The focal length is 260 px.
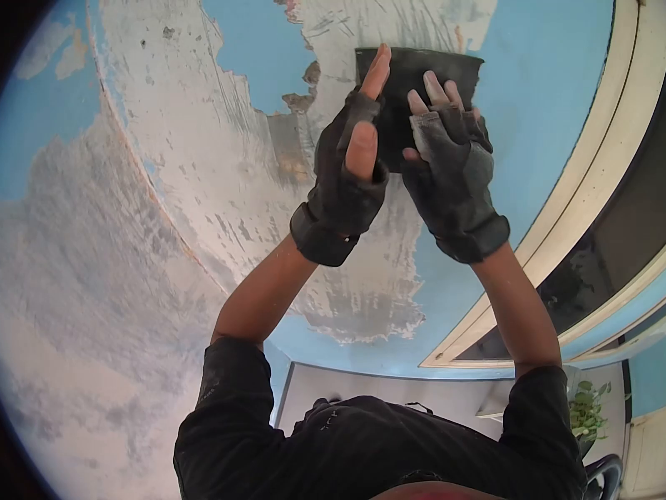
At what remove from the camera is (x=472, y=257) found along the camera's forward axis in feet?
0.784

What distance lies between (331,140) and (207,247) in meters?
0.494

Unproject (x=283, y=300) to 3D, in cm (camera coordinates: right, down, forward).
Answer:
(-6.6, 6.5, 32.6)

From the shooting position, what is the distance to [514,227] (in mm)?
321

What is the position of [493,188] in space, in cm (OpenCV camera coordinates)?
(21.0, -8.2, 28.3)

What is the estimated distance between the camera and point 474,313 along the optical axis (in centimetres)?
59.7

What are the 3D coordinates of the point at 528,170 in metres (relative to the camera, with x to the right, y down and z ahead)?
(0.245, -0.102, 0.244)

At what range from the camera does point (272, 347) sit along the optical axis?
4.089ft

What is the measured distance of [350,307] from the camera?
66.1cm

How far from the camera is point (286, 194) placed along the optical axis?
0.386 m

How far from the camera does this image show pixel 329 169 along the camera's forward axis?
0.197 meters

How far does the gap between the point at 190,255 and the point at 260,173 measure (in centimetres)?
38.6

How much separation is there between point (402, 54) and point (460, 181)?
0.137 m

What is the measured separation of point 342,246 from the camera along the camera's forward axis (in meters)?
0.261

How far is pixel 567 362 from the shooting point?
0.838 meters
